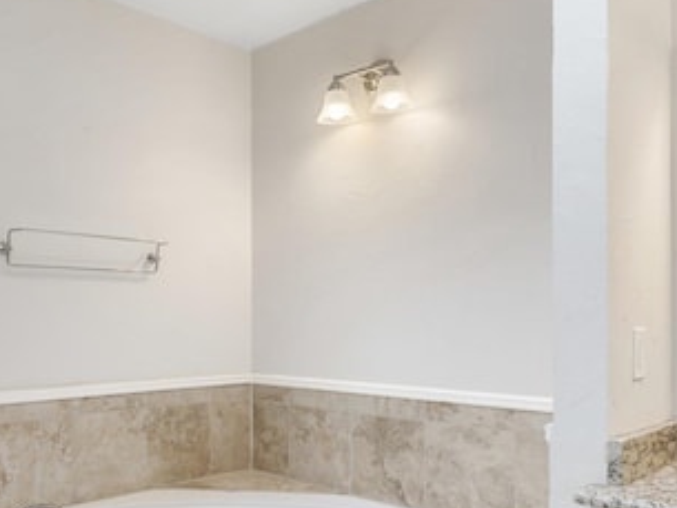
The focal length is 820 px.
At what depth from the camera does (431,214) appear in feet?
9.59

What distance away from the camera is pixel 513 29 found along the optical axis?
276 cm

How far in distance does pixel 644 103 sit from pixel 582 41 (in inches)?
9.6

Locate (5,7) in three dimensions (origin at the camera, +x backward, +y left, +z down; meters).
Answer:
(-2.69, 1.12, -0.83)

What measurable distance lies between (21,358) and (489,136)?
1734 mm

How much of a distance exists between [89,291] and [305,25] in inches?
53.9

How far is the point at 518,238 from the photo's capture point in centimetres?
271

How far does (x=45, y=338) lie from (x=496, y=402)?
5.04ft

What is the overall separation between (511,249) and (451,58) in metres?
0.70

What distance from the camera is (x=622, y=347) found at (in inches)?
79.2

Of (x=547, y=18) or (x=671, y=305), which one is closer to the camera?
(x=671, y=305)

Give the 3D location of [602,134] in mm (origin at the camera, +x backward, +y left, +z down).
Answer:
(-1997, -602, -274)

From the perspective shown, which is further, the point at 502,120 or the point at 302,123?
the point at 302,123

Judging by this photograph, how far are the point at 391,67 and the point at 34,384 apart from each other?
5.50ft

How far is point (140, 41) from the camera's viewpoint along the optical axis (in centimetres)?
313

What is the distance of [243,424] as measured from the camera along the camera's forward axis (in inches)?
133

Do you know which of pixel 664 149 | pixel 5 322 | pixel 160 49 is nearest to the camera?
pixel 664 149

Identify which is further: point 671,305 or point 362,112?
point 362,112

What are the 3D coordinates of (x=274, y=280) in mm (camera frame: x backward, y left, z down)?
(-3405, 273, 113)

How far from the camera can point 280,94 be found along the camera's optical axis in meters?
3.45

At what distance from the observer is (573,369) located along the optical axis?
2010mm

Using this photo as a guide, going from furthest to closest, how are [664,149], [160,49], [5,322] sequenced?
[160,49]
[5,322]
[664,149]

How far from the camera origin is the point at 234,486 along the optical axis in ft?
10.1
